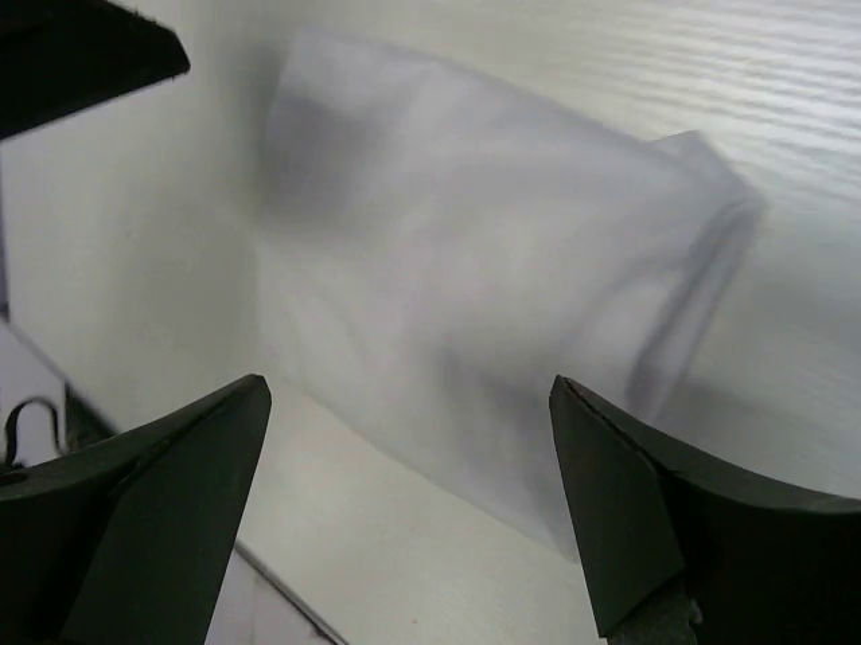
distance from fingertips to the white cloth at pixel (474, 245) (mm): 125
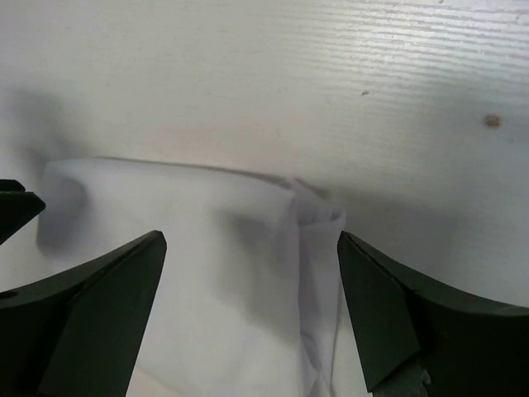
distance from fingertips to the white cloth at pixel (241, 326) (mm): 128
